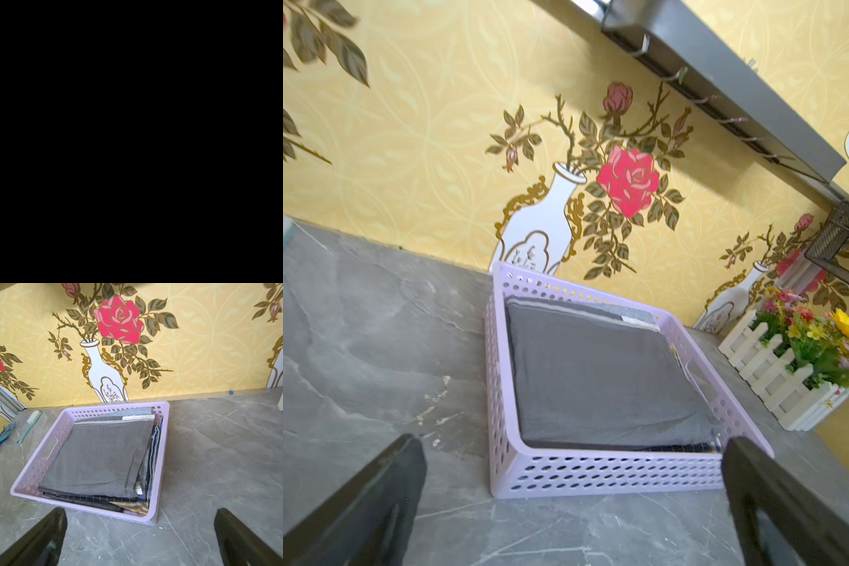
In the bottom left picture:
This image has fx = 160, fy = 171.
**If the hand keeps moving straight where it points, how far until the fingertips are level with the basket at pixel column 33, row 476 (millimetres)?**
The basket at pixel column 33, row 476: 242 millimetres.

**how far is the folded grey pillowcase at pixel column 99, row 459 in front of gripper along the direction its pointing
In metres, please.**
0.237 metres in the pointing direction.

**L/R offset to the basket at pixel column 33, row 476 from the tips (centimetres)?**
Close to 26.5 centimetres to the left.

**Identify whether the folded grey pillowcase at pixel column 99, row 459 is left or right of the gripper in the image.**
Pretty sure it's left.

